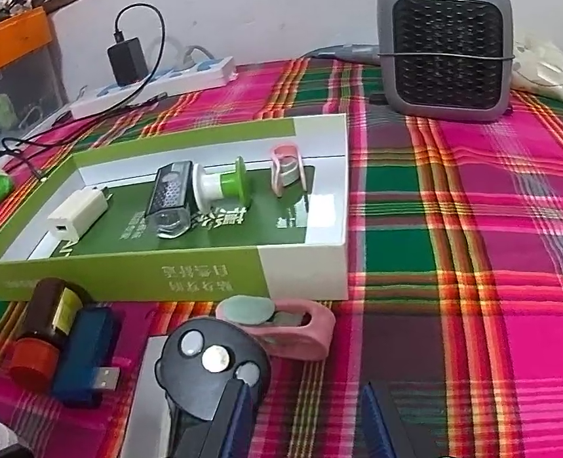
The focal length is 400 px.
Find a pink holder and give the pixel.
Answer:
(299, 333)

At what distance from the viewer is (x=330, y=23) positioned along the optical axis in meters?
0.548

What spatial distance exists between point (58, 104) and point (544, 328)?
2.708 feet

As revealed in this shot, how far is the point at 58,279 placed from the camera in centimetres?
19.6

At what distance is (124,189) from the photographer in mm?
317

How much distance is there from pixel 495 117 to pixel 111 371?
0.351 meters

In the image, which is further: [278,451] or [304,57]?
[304,57]

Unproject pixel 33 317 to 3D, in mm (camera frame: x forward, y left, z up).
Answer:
(174, 126, -40)

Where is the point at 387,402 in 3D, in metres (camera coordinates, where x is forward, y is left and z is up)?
(0.096, -0.028, -0.045)

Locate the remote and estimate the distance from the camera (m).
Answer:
[211, 369], 0.148 m

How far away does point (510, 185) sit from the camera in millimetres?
246

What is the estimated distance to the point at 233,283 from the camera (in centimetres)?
18.9

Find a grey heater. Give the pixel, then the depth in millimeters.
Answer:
[444,54], 293 millimeters

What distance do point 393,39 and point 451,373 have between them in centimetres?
27.1

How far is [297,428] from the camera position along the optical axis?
0.141 meters

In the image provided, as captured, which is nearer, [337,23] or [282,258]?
[282,258]

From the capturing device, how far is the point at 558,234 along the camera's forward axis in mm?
200

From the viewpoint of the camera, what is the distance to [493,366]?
0.145m

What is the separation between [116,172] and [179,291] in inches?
7.06
